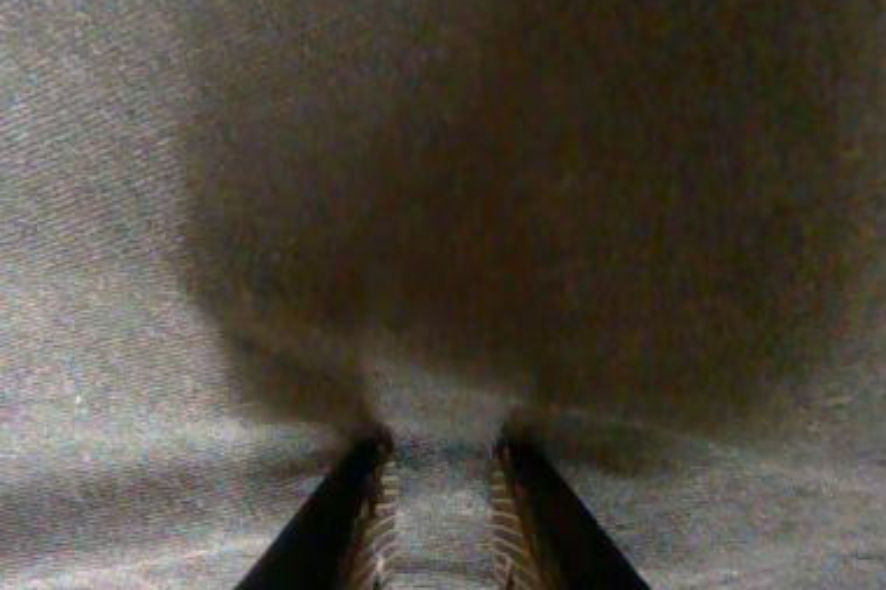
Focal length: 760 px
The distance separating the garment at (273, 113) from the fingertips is 51 millimetres.
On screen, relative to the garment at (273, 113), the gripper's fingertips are lower.
